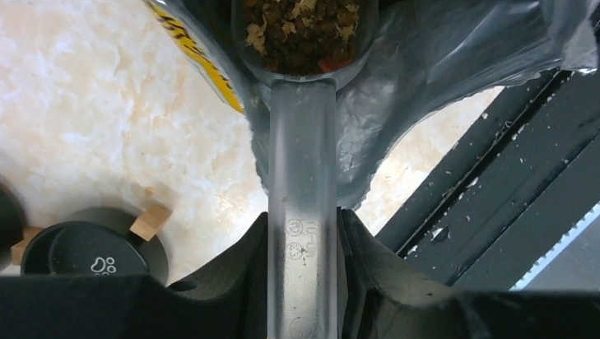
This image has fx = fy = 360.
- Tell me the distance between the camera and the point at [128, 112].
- 351 mm.
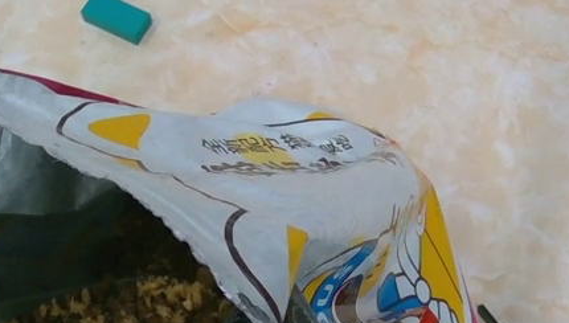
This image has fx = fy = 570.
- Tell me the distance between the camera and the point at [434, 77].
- 486 mm.
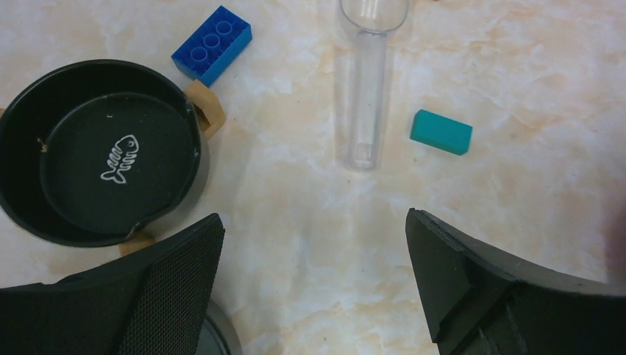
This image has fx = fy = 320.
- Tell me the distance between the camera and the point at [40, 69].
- 268 mm.
